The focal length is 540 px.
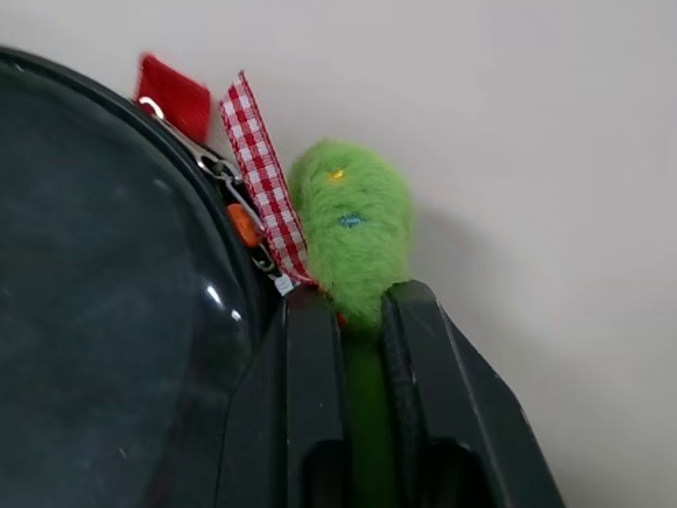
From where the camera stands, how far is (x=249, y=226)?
10.6cm

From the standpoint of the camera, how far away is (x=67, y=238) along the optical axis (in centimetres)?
11.8

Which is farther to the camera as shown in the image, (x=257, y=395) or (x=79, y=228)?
(x=79, y=228)

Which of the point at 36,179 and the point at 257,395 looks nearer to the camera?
the point at 257,395

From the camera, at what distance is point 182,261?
0.113m

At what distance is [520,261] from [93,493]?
0.336 feet

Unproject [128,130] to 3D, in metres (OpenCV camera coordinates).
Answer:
(-0.048, -0.028, 0.118)

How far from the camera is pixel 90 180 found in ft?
0.390

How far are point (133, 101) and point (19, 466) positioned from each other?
3.39 inches

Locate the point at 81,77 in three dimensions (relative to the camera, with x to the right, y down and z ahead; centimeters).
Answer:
(-6.1, -4.2, 12.1)

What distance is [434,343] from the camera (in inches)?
2.92

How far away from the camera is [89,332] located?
11.3 centimetres

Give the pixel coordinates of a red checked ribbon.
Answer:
(266, 176)

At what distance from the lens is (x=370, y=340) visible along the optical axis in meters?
0.088

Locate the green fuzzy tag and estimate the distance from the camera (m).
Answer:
(355, 224), 0.095 m

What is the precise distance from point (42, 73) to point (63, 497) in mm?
95

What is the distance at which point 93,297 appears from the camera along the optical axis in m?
0.115
